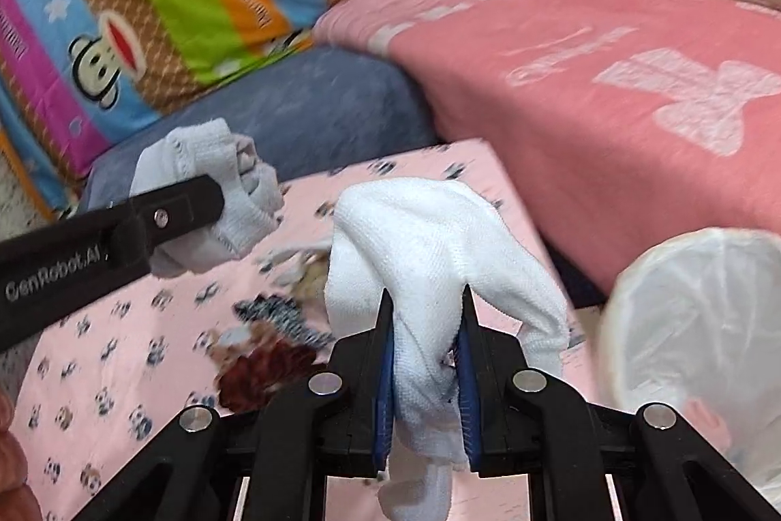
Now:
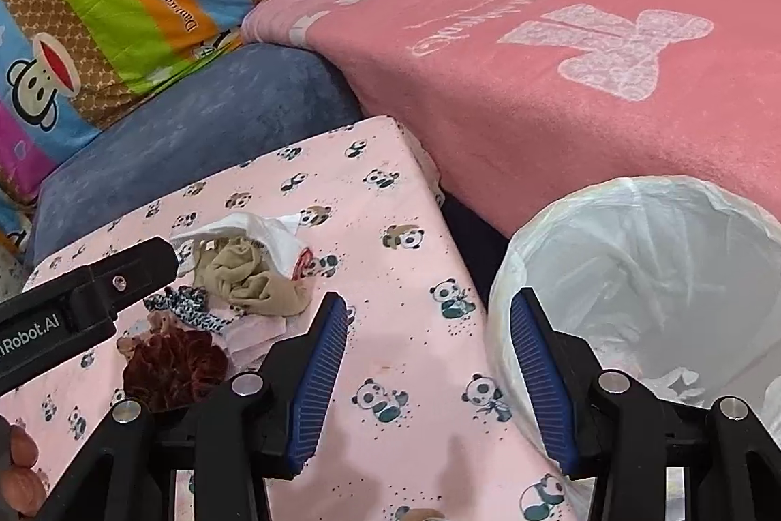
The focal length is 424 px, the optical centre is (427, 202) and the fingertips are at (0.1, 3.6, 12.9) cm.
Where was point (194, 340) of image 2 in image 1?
[302, 356]
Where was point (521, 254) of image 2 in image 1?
[629, 293]
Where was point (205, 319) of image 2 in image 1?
[303, 331]
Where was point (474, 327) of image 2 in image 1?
[583, 358]
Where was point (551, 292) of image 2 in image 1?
[636, 326]
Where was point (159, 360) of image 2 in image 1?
[264, 375]
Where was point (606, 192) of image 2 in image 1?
[698, 241]
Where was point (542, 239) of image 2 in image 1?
[642, 279]
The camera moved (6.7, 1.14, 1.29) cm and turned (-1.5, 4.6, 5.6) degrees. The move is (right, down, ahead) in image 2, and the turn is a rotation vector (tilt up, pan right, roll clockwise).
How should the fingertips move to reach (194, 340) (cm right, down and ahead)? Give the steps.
In image 1: (302, 356)
Lens distortion: too large to triangulate
Depth by eye ≈ 25.7 cm
Right of the camera ≈ -16.6 cm
Down from the camera ≈ 9.8 cm
Offset = (right, down, depth) − fingertips = (-16.6, 9.8, 25.7) − (0.1, 3.6, 12.9) = (-16.7, 6.2, 12.8) cm
Would the fingertips close on that exact spot? no
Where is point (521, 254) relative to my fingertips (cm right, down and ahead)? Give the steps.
In image 1: (629, 293)
Lens distortion: too large to triangulate
Depth by eye ≈ 28.5 cm
Right of the camera ≈ 6.5 cm
Down from the camera ≈ 3.5 cm
Offset = (right, down, depth) − fingertips = (6.5, 3.5, 28.5) − (0.1, 3.6, 12.9) = (6.4, -0.1, 15.6) cm
Would the fingertips close on that exact spot? no
